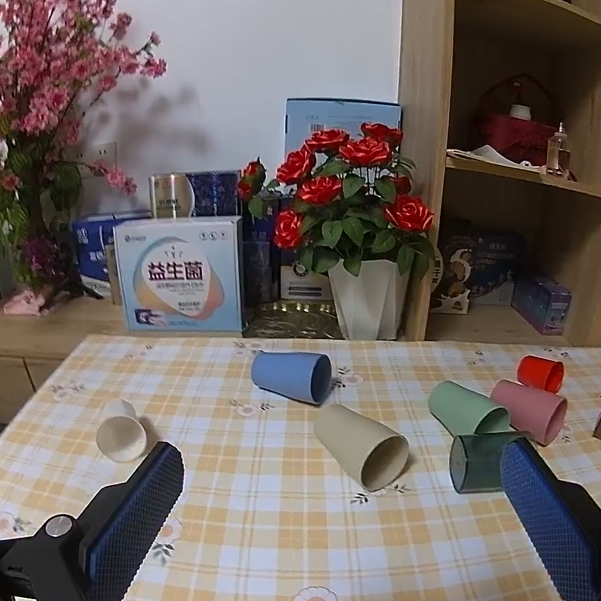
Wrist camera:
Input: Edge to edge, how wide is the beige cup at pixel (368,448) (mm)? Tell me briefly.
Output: It measures about 63 mm.
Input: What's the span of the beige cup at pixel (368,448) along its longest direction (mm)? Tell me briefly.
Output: Roughly 119 mm at its longest.
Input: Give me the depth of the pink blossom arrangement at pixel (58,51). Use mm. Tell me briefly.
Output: I'd estimate 574 mm.
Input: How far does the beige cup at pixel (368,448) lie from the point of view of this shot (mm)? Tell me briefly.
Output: The beige cup at pixel (368,448) sits about 392 mm away.
